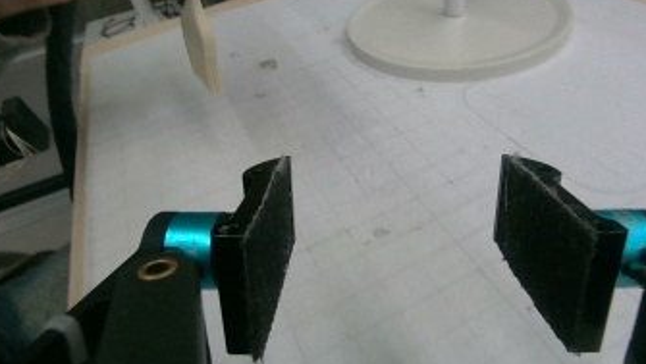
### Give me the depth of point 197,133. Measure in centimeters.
33.8 cm

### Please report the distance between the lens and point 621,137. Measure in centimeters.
24.7 cm

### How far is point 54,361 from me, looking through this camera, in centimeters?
6.5 cm

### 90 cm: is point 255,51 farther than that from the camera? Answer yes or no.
no

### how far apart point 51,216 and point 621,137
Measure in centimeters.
147.7 cm

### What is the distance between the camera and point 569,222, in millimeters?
72 mm

